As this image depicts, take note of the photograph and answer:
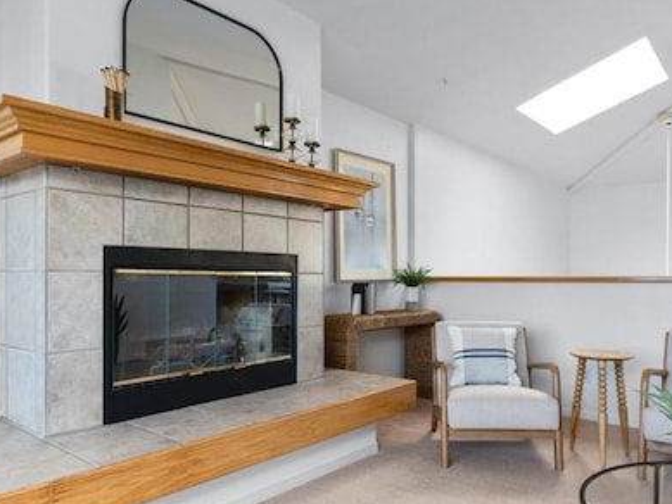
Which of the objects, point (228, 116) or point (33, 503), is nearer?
point (33, 503)

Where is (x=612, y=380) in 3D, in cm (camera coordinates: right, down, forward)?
(206, 96, 382)

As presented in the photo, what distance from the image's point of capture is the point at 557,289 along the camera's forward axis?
164 inches

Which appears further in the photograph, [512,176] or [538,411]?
[512,176]

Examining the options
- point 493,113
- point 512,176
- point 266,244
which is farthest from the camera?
point 512,176

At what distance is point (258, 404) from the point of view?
2690mm

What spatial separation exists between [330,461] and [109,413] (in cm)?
123

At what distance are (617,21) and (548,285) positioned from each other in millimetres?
1918

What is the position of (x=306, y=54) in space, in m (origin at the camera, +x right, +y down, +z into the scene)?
(-0.17, -1.23, 3.44)

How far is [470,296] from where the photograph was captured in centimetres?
453

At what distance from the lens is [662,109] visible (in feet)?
16.5

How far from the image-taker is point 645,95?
4.69m

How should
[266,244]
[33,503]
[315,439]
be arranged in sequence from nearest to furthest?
[33,503] < [315,439] < [266,244]

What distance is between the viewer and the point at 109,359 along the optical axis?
2355 mm

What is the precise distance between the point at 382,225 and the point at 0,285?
291 centimetres

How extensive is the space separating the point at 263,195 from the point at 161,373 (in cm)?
108

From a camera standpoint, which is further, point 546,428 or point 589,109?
point 589,109

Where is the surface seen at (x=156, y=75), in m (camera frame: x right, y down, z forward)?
(-0.86, -0.85, 2.70)

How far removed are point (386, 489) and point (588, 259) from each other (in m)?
6.11

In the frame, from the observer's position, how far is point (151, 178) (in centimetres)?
252

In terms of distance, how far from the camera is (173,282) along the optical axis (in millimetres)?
2650

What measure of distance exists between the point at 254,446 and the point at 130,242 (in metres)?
1.06

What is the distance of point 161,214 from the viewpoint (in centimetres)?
257
